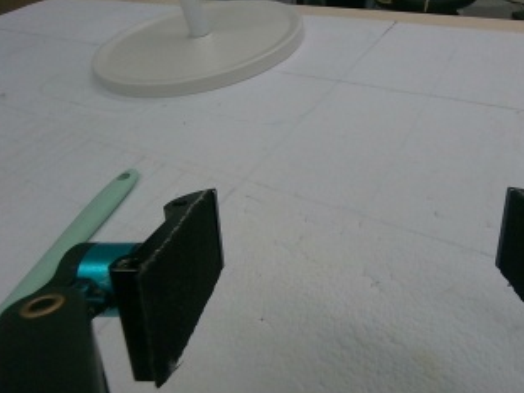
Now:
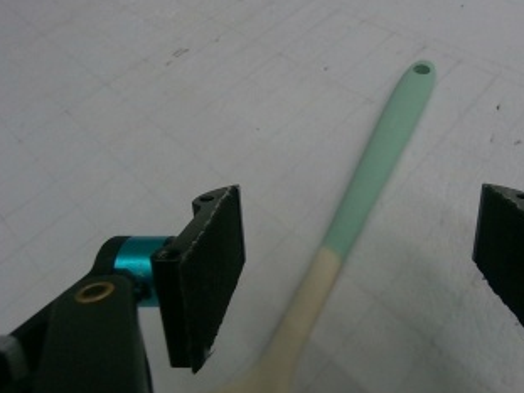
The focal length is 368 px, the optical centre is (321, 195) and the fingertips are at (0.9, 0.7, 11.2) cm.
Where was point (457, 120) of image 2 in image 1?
[142, 210]
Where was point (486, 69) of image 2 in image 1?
[179, 168]
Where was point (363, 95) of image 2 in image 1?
[79, 203]
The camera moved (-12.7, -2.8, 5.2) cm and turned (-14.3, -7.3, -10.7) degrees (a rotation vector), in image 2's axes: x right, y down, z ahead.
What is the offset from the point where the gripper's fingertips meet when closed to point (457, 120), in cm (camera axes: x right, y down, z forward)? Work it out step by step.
Match in image 1: (142, 210)
Lens distortion: small
Without the rotation = (142, 210) rotated by (14.3, 7.3, 10.7) degrees = (201, 90)
Shift in x = 201 - 457 = -256 px
Pixels from centre = 201 - 321 = -120 px
Depth = (focal length * move right - pixels from centre * move ahead) / shift = (368 * (-12.7) - (-120) * 5.2) / (-256) = (-4673.6 - (-624)) / (-256) = -4049.6 / (-256) = 15.8 cm
Right of the camera = (x - centre x) * depth / focal length = (457 - 321) * 15.8 / 368 = 5.8 cm
Down from the camera = (y - centre y) * depth / focal length = (120 - 195) * 15.8 / 368 = -3.2 cm
From the fingertips = (right, down, depth) - fingertips = (5.8, -3.2, 15.8) - (0.9, 0.7, 11.2) = (4.9, -3.9, 4.6) cm
Between the fingers? no
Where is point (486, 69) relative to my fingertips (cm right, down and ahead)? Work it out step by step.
Match in image 1: (179, 168)
Lens distortion: small
Without the rotation = (179, 168) rotated by (14.3, 7.3, 10.7) degrees = (240, 53)
Shift in x = 240 - 486 = -246 px
Pixels from centre = 240 - 321 = -81 px
Depth = (focal length * move right - pixels from centre * move ahead) / shift = (368 * (-12.7) - (-81) * 5.2) / (-246) = (-4673.6 - (-421.2)) / (-246) = -4252.4 / (-246) = 17.3 cm
Right of the camera = (x - centre x) * depth / focal length = (486 - 321) * 17.3 / 368 = 7.8 cm
Down from the camera = (y - centre y) * depth / focal length = (69 - 195) * 17.3 / 368 = -5.9 cm
From the fingertips = (right, down, depth) - fingertips = (7.8, -5.9, 17.3) - (0.9, 0.7, 11.2) = (6.9, -6.6, 6.1) cm
Between the fingers? no
